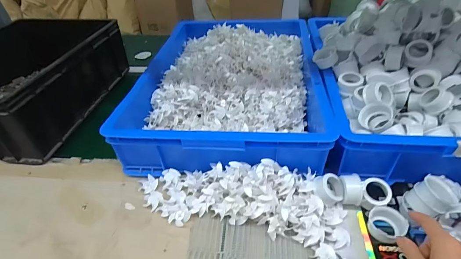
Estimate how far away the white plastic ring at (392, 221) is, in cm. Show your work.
Opposite edges: (367, 224), (409, 224)
Physical size: about 6.7 cm
Apparent size = 409 - 367 = 42 px
Focal length: about 270 px
Depth = focal length * physical size / apparent size = 270 * 6.7 / 42 = 43.1 cm
